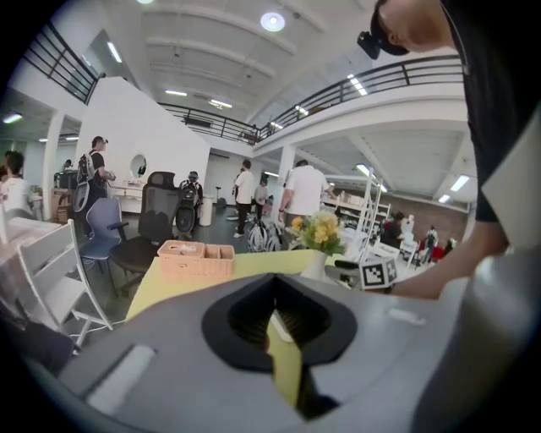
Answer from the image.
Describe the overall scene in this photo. This is a wide fisheye view of a large, bright indoor space with white walls, a high ceiling and an upper level with dark railings. Several people stand around in the background among chairs and tables, and some of them wear backpacks. In the foreground, a gripper faces a table, and a person in dark clothing leans in from the right.
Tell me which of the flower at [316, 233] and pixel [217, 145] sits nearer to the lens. the flower at [316, 233]
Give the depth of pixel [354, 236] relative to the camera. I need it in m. 1.67 meters
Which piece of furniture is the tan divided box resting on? The yellow-green table
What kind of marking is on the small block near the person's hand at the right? A black-and-white square marker pattern
